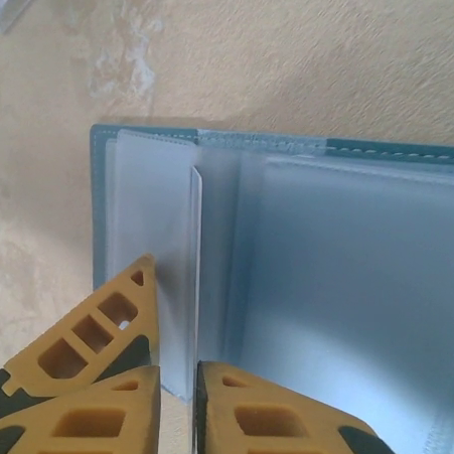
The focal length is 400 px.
<question>Estimate the sideways and vertical offset of the card holder @ column 342, row 282 from the gripper's line of sight.
a. left 1.6 inches, up 0.6 inches
b. right 1.6 inches, up 0.6 inches</question>
<answer>b</answer>
<question>Distance the end effector must still advance to draw even with the card holder @ column 342, row 282?
a. 2.5 inches
b. 0.7 inches
c. 1.4 inches</question>
<answer>b</answer>
